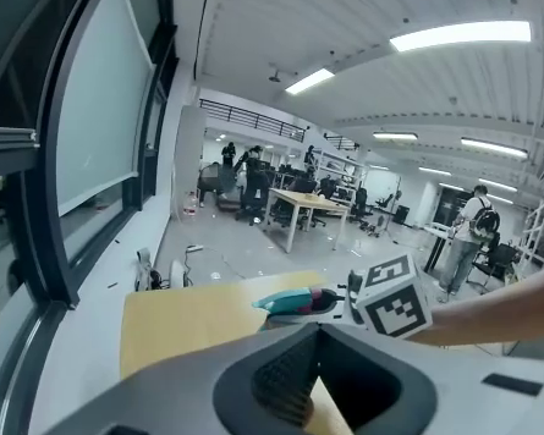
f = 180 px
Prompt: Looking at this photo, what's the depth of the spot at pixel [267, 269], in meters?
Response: 2.135 m

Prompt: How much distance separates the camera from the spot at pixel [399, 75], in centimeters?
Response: 192.5 cm

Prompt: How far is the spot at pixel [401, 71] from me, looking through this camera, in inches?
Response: 72.1 in

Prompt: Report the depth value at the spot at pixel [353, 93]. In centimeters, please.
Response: 295.6 cm

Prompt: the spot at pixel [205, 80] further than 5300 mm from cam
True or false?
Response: false

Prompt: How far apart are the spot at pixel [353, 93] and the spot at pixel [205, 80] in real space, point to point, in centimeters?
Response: 316.4 cm

